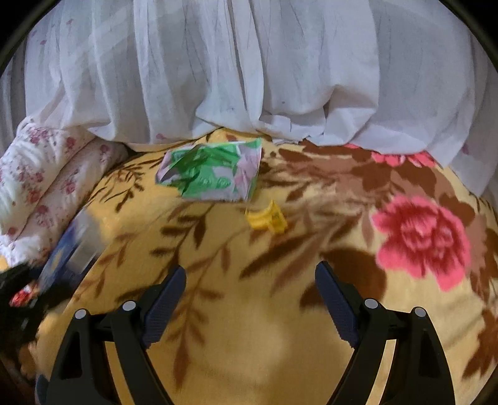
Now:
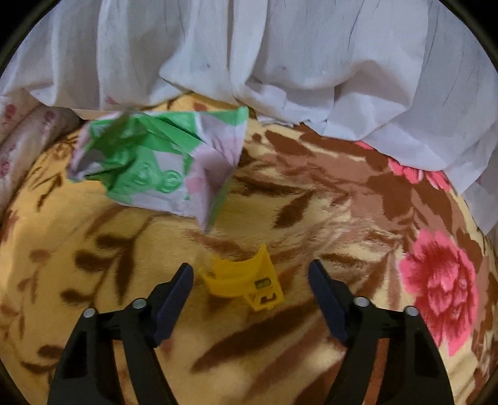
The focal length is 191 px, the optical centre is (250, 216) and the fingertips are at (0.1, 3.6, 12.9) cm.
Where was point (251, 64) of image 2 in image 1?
[260, 104]
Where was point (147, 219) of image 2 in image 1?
[211, 204]
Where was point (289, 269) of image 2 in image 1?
[293, 219]
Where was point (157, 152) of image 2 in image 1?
[214, 167]
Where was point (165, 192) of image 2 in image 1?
[221, 189]
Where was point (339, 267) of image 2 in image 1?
[324, 219]
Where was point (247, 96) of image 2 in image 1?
[262, 127]
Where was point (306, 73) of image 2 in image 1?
[299, 102]
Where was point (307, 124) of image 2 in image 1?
[308, 139]
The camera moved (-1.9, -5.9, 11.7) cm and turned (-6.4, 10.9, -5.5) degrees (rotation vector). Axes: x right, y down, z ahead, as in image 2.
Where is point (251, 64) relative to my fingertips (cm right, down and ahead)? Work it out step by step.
In image 1: (260, 104)
Lens distortion: too large to triangulate
Estimated depth ≈ 18.1 cm
Right of the camera ≈ 0.1 cm
Down from the camera ≈ -18.6 cm
From the fingertips = (right, down, depth) − fingertips = (0.1, -18.6, 18.1) − (0.1, 3.6, 12.9) = (0.0, -22.2, 5.2) cm
If I closed now, would that point be between the fingertips? no
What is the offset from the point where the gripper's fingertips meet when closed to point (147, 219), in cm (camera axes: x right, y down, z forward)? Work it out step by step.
In image 1: (211, 204)
Lens distortion: large, but it has little effect on this depth
Corrected for the turn = (211, 204) rotated by (6.4, -10.9, 5.5) degrees = (173, 175)
Disparity in y = 175 − 219 = -44 px
Pixels from centre = 175 − 216 = -41 px
Depth = (focal length × move down − pixels from centre × move ahead) / disparity = (191 × (-5.9) − (-41) × 11.7) / (-44) = (-1126.9 − (-479.7)) / (-44) = -647.2 / (-44) = 14.7 cm
Right of the camera ≈ -8.8 cm
Down from the camera ≈ 0.3 cm
From the fingertips = (right, down, depth) − fingertips = (-8.8, 0.3, 14.7) − (0.1, 3.6, 12.9) = (-8.9, -3.3, 1.8) cm
If I closed now, would that point be between the fingertips? no
